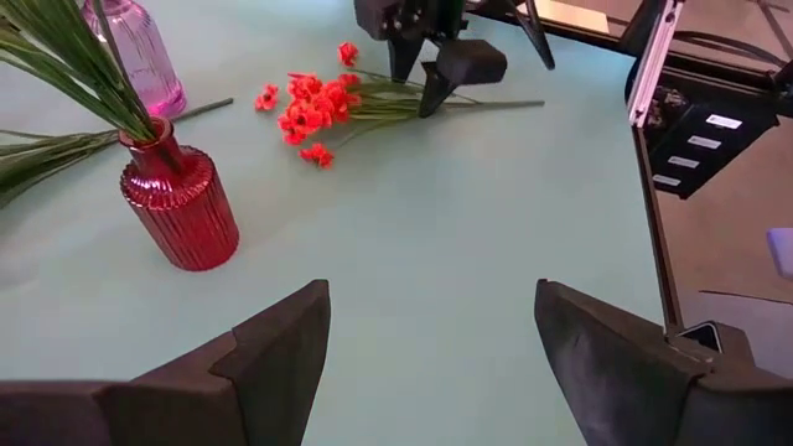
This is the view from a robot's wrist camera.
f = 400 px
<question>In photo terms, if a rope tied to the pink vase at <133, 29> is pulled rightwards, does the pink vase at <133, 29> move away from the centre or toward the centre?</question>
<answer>toward the centre</answer>
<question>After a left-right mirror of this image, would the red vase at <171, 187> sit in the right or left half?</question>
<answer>right</answer>
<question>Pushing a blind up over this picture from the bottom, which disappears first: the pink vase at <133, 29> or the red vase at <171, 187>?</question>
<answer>the red vase</answer>
